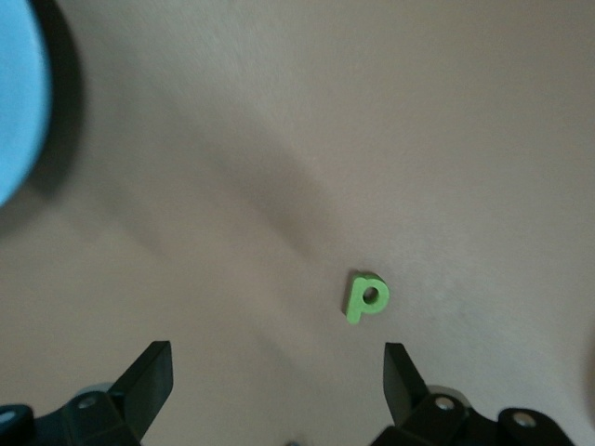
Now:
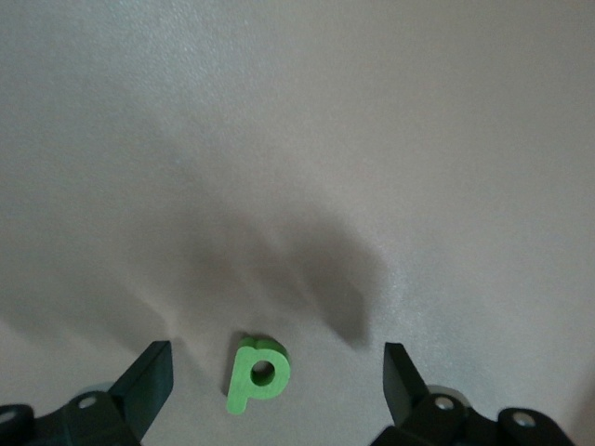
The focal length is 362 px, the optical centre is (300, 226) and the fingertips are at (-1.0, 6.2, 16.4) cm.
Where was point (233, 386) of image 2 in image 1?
[351, 305]
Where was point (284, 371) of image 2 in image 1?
[385, 294]
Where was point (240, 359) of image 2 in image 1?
[356, 286]
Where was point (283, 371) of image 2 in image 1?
[384, 294]
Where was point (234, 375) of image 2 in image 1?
[352, 297]
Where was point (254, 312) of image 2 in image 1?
[362, 257]
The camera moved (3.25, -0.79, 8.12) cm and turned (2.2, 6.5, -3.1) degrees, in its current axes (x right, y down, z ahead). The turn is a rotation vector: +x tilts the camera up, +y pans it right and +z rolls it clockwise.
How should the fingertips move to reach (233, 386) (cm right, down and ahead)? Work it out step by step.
Same point in image 1: (351, 305)
Lens distortion: small
With the camera's turn undone = (351, 305) rotated by (-2.2, -6.5, 3.1) degrees = (305, 320)
Parallax in x = 305 − 233 = 72 px
Pixels from centre = 305 − 300 = 5 px
Depth = (focal length × move right − pixels from centre × move ahead) ÷ parallax = (362 × 3.25 − 5 × 8.12) ÷ 72 = (1176.5 − 40.6) ÷ 72 = 1135.9 ÷ 72 = 15.8 cm
Right of the camera = (x − centre x) × depth ÷ focal length = (233 − 300) × 15.8 ÷ 362 = -2.9 cm
Down from the camera = (y − centre y) × depth ÷ focal length = (386 − 226) × 15.8 ÷ 362 = 7.0 cm
From the fingertips = (right, down, depth) − fingertips = (-2.9, 7.0, 15.8) − (-1.0, 6.2, 16.4) = (-1.9, 0.8, -0.6) cm
Between the fingers? yes
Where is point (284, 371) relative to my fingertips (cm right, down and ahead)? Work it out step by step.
Same point in image 1: (385, 294)
Lens distortion: small
With the camera's turn undone = (385, 294) rotated by (-2.2, -6.5, 3.1) degrees = (339, 310)
Parallax in y = 310 − 371 = -61 px
Pixels from centre = 310 − 226 = 84 px
Depth = (focal length × move down − pixels from centre × move ahead) ÷ parallax = (362 × (-0.79) − 84 × 8.12) ÷ (-61) = (-285.98 − 682.08) ÷ (-61) = -968.06 ÷ (-61) = 15.9 cm
Right of the camera = (x − centre x) × depth ÷ focal length = (284 − 300) × 15.9 ÷ 362 = -0.7 cm
Down from the camera = (y − centre y) × depth ÷ focal length = (371 − 226) × 15.9 ÷ 362 = 6.4 cm
From the fingertips = (right, down, depth) − fingertips = (-0.7, 6.4, 15.9) − (-1.0, 6.2, 16.4) = (0.3, 0.2, -0.5) cm
Between the fingers? yes
